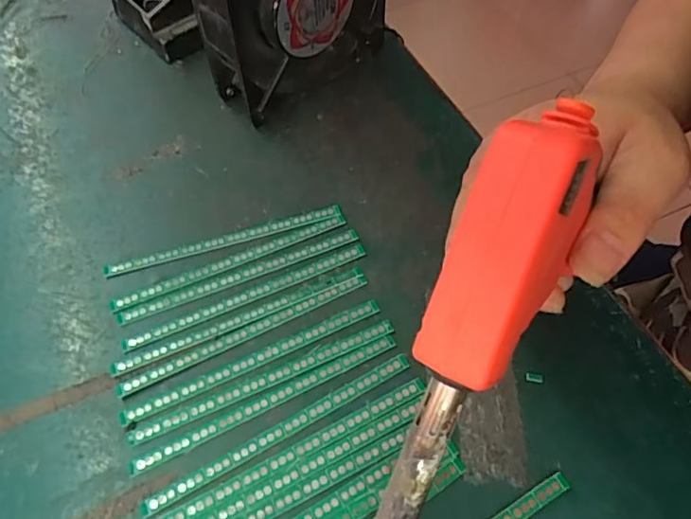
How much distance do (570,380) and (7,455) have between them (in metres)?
0.263

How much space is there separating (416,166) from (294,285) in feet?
0.369

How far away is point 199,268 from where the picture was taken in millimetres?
301

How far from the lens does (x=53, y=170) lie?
344 millimetres

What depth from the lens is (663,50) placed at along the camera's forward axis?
278 mm

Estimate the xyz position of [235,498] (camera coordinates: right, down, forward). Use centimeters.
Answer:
(-4.8, 10.3, 23.6)

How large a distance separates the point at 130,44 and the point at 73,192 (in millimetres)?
142

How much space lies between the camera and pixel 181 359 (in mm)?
271

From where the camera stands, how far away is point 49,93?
0.381m

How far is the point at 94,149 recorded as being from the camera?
1.157 ft

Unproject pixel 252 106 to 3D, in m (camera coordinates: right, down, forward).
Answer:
(-0.060, -0.098, 0.350)

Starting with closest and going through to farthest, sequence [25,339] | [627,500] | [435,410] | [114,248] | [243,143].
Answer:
[435,410] < [627,500] < [25,339] < [114,248] < [243,143]

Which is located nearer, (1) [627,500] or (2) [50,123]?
(1) [627,500]

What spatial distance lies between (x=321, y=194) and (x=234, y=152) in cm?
6.8

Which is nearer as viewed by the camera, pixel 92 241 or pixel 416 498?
pixel 416 498

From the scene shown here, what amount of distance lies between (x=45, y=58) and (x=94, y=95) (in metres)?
0.059

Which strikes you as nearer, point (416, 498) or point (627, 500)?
point (416, 498)

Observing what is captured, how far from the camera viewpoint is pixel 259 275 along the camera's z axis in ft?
0.980

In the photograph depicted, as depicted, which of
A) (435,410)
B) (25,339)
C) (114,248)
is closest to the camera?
(435,410)

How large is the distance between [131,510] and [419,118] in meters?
0.278

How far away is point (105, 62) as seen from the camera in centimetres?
39.9

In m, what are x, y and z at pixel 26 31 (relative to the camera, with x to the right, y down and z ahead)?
(-0.246, -0.176, 0.421)

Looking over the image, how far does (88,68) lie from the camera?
0.394m
